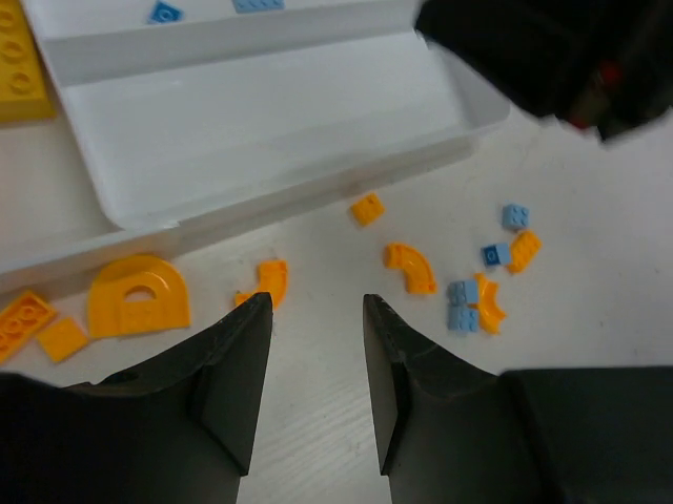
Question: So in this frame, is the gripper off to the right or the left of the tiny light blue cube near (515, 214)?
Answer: left

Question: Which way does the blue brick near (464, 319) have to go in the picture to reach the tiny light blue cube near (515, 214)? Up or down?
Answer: up

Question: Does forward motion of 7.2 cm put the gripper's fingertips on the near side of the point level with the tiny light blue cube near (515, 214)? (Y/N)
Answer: Y

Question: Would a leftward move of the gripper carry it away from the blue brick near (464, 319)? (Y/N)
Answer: Y

